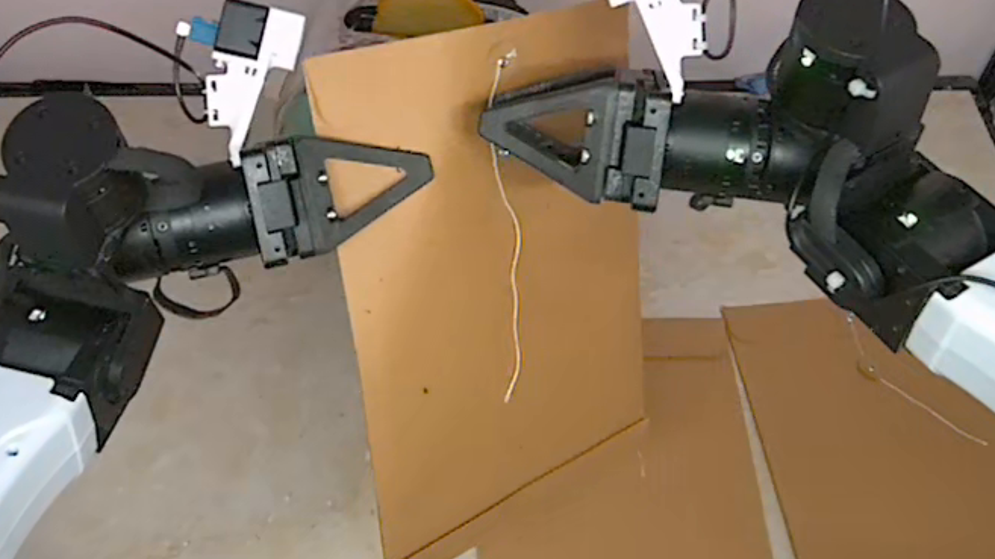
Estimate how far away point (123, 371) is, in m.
0.565
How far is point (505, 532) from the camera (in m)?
0.909
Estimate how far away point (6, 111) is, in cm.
122.9
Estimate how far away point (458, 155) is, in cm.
62.7
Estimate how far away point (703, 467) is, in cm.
94.1
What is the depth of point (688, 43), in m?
0.601
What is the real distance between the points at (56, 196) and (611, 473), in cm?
58.5
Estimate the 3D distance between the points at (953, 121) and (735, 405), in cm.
47.3
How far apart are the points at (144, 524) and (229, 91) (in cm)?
46.9
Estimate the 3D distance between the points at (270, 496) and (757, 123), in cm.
55.0
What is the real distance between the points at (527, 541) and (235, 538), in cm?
24.2
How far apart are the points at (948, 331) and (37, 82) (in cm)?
104.1
